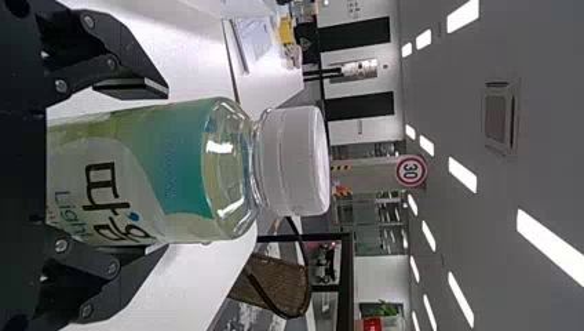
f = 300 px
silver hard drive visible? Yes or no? no
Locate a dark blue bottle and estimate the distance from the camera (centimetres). not in view
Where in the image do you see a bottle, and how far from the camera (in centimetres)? column 157, row 173, 12.3 centimetres
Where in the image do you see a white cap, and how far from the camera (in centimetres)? column 292, row 160, 12.9 centimetres
